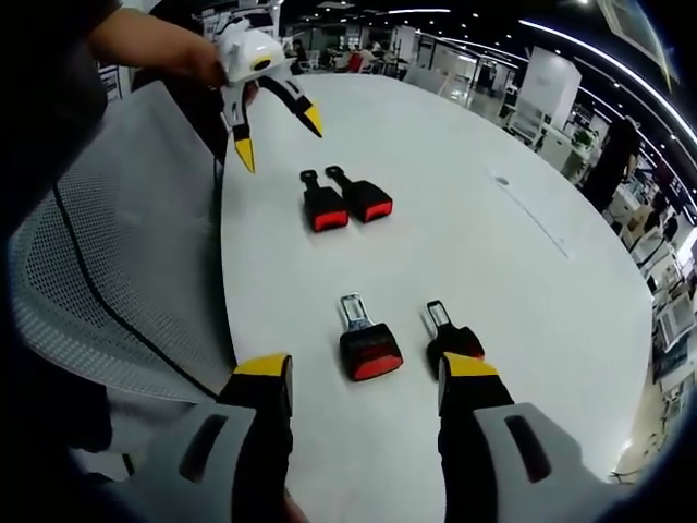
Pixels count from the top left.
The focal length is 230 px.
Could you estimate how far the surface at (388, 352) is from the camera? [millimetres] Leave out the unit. 193
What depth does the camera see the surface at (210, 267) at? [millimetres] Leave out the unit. 271
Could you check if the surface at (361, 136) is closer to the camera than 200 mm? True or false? False.
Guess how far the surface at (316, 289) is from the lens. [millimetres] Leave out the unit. 260
